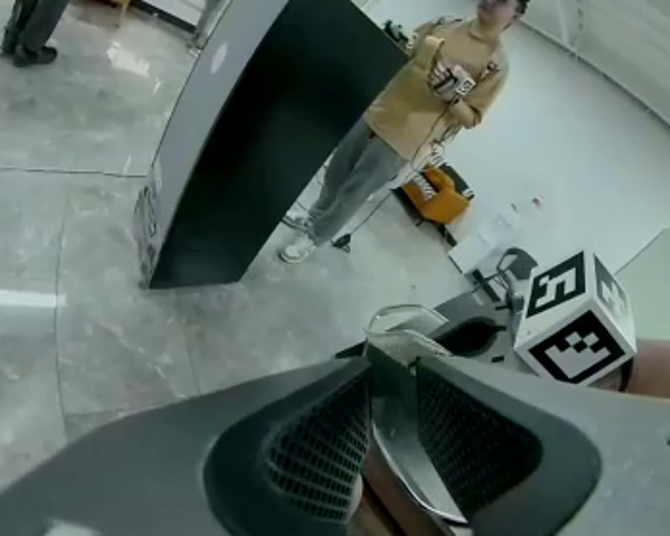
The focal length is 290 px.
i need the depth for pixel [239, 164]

Roughly 72.3 centimeters from the viewpoint.

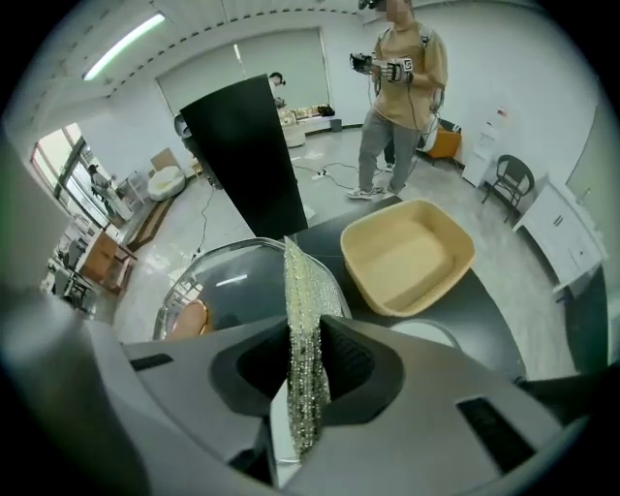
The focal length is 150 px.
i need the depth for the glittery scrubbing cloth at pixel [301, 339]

Roughly 8.9 centimeters from the viewpoint.

